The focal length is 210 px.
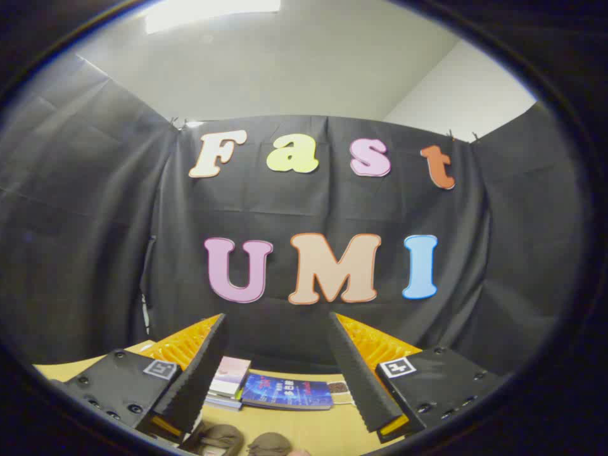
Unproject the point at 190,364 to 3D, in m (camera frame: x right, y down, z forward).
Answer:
(-0.050, 0.071, 0.063)

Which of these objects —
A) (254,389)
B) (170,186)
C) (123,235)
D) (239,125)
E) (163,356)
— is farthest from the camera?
(239,125)

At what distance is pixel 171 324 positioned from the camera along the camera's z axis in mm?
780

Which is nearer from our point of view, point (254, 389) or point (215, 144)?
point (254, 389)

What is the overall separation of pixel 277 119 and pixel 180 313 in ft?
4.51

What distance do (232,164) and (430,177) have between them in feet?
3.48

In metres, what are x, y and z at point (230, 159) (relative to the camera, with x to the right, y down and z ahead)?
(-0.398, -0.436, 1.040)

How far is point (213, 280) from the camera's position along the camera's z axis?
2.856 feet

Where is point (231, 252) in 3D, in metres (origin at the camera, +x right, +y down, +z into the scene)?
(-0.328, 0.126, 0.898)

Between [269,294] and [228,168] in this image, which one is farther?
[228,168]

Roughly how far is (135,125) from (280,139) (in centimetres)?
86.9

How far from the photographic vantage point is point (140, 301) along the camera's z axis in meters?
0.76

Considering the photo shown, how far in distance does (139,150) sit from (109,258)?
68.1 centimetres

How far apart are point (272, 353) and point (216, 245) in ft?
2.12

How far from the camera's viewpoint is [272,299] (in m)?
0.84

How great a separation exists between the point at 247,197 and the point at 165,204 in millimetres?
477

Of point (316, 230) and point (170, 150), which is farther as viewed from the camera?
point (170, 150)

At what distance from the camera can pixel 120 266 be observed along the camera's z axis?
66.4 centimetres

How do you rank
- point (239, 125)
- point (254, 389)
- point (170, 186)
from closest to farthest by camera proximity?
point (254, 389)
point (170, 186)
point (239, 125)

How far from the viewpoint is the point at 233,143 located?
3.516 ft

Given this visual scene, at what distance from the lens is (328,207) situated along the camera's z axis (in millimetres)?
927

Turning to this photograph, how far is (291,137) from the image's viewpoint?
3.499 ft

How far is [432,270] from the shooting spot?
793mm
